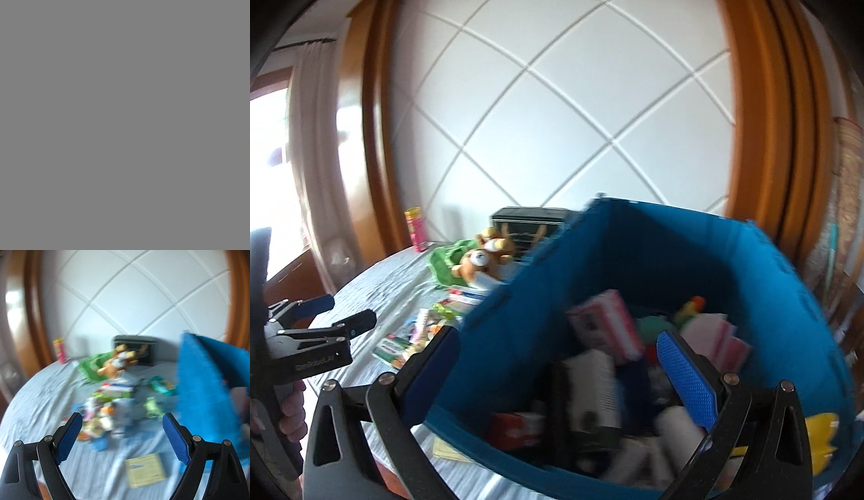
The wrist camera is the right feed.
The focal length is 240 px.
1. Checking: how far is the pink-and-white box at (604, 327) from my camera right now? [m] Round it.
0.33 meters or so.
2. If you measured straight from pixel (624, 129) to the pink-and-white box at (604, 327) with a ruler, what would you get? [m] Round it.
I get 0.66 meters.
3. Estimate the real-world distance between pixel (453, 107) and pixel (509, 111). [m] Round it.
It's about 0.26 meters.
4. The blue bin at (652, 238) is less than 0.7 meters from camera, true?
yes
